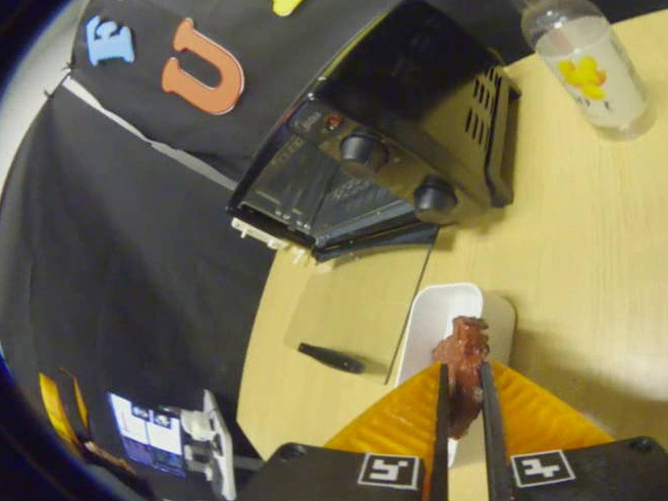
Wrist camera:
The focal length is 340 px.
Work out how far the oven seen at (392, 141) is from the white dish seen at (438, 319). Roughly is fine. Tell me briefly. Around 16 cm, point to point.
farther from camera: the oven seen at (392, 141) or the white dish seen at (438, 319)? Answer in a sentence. I'd go with the white dish.
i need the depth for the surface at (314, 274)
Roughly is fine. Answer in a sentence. I'd estimate 62 cm.
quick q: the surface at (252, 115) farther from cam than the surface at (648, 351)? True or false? true
